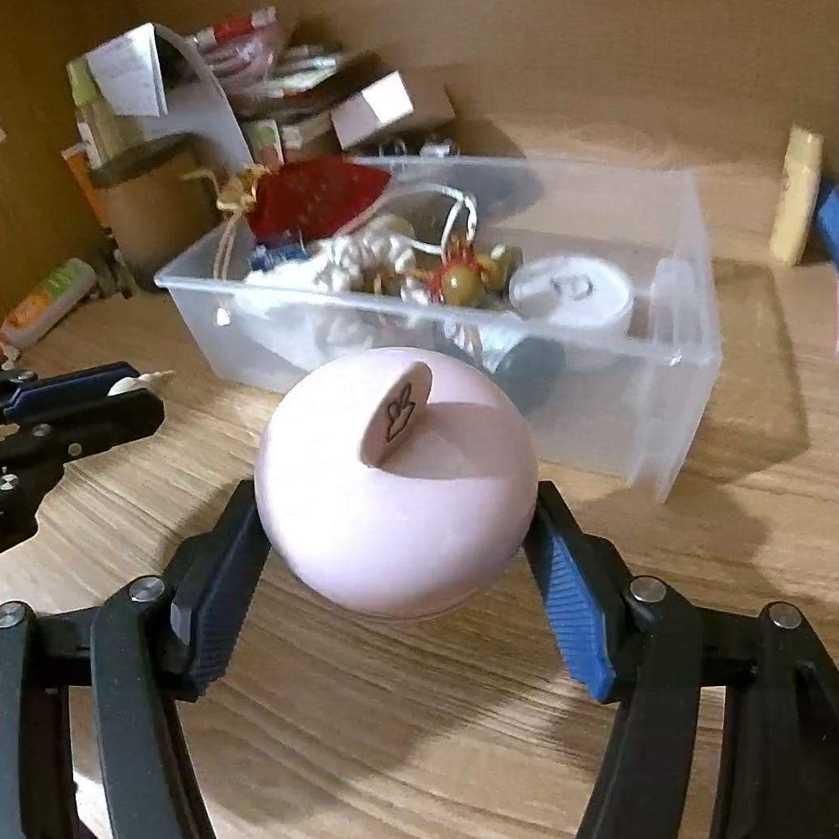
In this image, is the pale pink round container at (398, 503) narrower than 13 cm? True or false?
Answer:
true
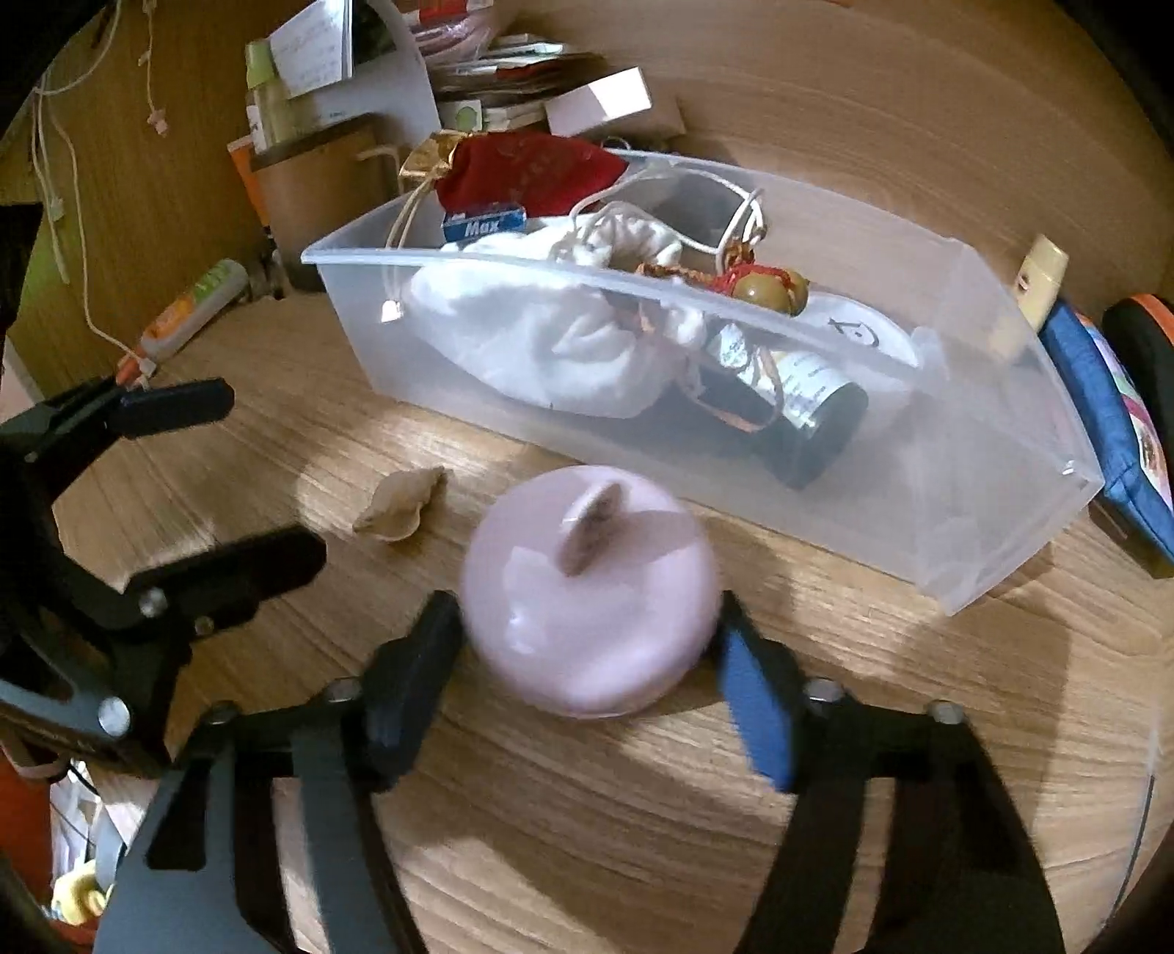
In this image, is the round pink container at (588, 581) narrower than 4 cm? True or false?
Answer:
false
